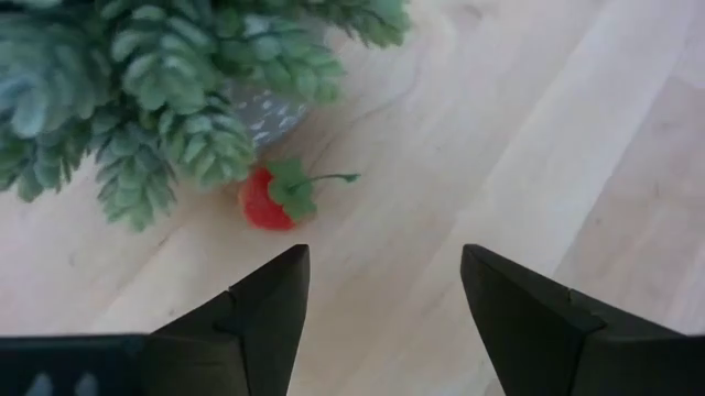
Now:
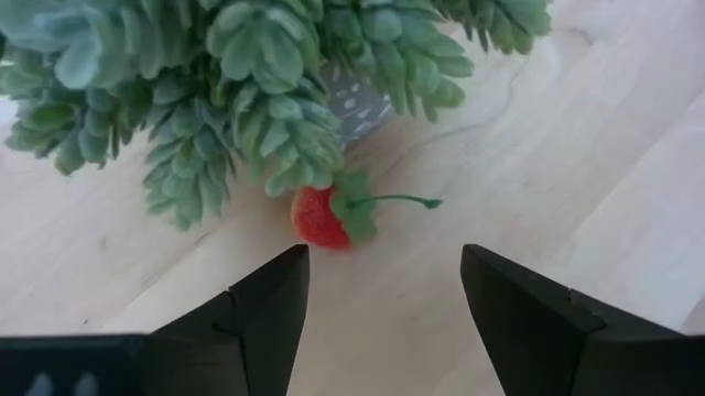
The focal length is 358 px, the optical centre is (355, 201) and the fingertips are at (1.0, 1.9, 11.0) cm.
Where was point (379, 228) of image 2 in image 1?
[318, 207]
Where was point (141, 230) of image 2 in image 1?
[106, 237]
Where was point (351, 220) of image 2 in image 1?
[291, 203]
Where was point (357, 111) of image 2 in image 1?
[275, 110]
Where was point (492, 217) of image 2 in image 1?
[414, 181]
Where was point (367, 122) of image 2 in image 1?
[288, 117]
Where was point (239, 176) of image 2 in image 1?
[179, 180]
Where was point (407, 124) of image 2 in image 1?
[332, 110]
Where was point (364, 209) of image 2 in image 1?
[302, 191]
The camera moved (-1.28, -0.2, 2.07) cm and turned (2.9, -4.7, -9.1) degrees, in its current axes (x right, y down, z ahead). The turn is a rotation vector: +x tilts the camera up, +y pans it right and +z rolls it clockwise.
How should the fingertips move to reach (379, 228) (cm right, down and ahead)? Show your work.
Same point in image 1: (318, 207)
Lens distortion: small
With the camera's turn undone = (318, 207) rotated by (-2.9, 4.7, 9.1) degrees = (345, 221)
Shift in x = 345 - 379 = -34 px
Pixels from centre = 345 - 355 = -10 px
Depth = (focal length * move right - pixels from centre * move ahead) / shift = (358 * (-1.28) - (-10) * 2.07) / (-34) = (-458.24 - (-20.7)) / (-34) = -437.54 / (-34) = 12.9 cm
Right of the camera = (x - centre x) * depth / focal length = (379 - 355) * 12.9 / 358 = 0.9 cm
Down from the camera = (y - centre y) * depth / focal length = (228 - 201) * 12.9 / 358 = 1.0 cm
Offset = (right, down, depth) - fingertips = (0.9, 1.0, 12.9) - (1.0, 1.9, 11.0) = (-0.1, -0.9, 1.9) cm
Between the fingers? no
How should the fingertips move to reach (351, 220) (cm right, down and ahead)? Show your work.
Same point in image 1: (291, 203)
Lens distortion: small
With the camera's turn undone = (291, 203) rotated by (-2.9, 4.7, 9.1) degrees = (320, 213)
Shift in x = 320 - 351 = -31 px
Pixels from centre = 320 - 355 = -35 px
Depth = (focal length * move right - pixels from centre * move ahead) / shift = (358 * (-1.28) - (-35) * 2.07) / (-31) = (-458.24 - (-72.45)) / (-31) = -385.79 / (-31) = 12.4 cm
Right of the camera = (x - centre x) * depth / focal length = (351 - 355) * 12.4 / 358 = -0.1 cm
Down from the camera = (y - centre y) * depth / focal length = (220 - 201) * 12.4 / 358 = 0.7 cm
Offset = (right, down, depth) - fingertips = (-0.1, 0.7, 12.4) - (1.0, 1.9, 11.0) = (-1.1, -1.2, 1.4) cm
Between the fingers? no
